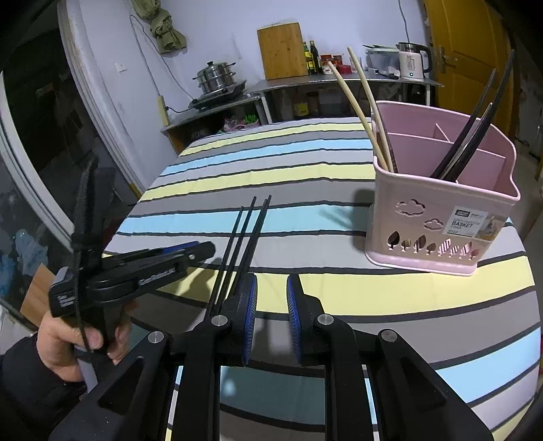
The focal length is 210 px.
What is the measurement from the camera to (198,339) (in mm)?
66

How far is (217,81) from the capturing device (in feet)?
3.580

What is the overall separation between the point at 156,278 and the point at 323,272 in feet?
0.519

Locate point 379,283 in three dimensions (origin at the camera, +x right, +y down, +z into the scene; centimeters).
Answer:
(11.0, 5.5, 18.2)

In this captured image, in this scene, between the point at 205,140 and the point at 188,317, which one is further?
the point at 205,140

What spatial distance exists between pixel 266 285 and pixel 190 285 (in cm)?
10.1

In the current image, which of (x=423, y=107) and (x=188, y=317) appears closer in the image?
(x=423, y=107)

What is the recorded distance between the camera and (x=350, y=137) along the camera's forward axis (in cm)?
39.6

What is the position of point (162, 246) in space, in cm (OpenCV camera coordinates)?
(-17.4, 3.1, 30.8)

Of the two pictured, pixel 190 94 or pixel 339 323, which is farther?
pixel 190 94

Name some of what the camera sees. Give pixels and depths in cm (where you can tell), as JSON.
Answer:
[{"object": "pink utensil basket", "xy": [441, 217], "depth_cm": 12.7}, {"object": "white sticker", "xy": [473, 222]}]

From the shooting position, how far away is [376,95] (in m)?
1.115

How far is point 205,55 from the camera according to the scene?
1169mm

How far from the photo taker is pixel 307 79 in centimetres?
98.3

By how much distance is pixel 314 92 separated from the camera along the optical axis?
4.024ft

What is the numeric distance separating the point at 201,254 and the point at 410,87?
5.644 feet

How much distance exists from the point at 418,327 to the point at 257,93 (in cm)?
126.2

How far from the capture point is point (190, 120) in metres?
1.161
